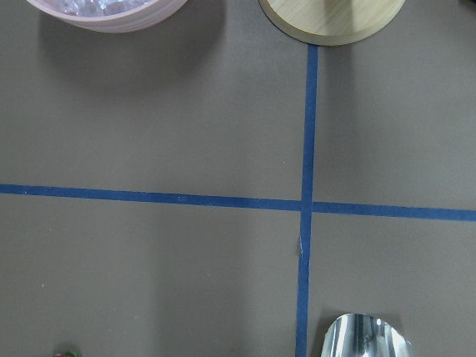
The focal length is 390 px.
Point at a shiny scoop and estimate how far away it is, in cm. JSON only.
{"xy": [368, 345], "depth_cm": 33.6}
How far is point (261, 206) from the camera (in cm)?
37.2
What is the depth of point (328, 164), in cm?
36.7
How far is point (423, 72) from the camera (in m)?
0.364
